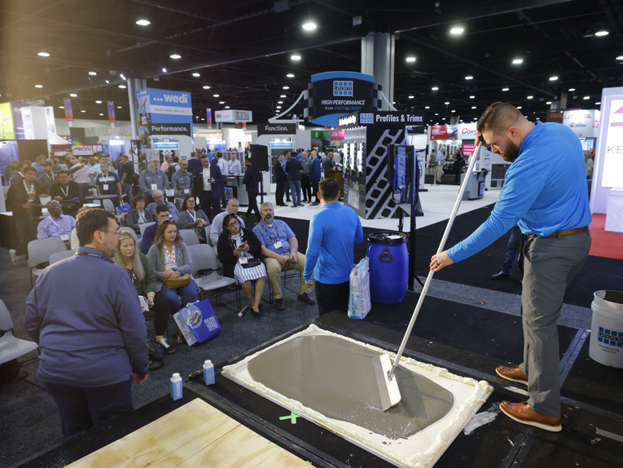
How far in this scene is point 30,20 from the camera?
1030cm

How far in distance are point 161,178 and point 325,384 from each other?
25.6ft

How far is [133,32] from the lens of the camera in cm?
1151

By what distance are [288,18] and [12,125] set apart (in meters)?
12.0

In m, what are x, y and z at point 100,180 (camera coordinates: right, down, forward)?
(-4.53, -1.15, 8.87)

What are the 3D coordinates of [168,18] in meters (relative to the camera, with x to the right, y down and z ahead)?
(-3.68, -5.58, 10.61)

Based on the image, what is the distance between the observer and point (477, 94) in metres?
23.6

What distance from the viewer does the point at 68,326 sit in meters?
1.95

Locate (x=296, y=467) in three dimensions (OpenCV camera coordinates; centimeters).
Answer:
(-6, 99, 172)

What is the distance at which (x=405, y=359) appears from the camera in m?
2.69

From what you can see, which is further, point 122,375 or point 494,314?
point 494,314

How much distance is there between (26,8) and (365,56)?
791 cm

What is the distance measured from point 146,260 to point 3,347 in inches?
47.7

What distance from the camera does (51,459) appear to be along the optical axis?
189cm

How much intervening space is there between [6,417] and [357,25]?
999 centimetres

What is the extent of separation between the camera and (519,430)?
204cm

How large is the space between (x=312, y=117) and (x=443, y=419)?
8107 millimetres

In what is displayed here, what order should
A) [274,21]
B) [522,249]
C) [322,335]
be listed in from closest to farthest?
[522,249] → [322,335] → [274,21]

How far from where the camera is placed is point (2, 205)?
10.7 meters

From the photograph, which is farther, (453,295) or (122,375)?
(453,295)

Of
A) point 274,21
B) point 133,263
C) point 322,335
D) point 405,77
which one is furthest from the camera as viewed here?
point 405,77

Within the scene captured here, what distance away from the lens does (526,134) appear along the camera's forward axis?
2.04 meters

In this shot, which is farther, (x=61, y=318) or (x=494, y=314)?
(x=494, y=314)
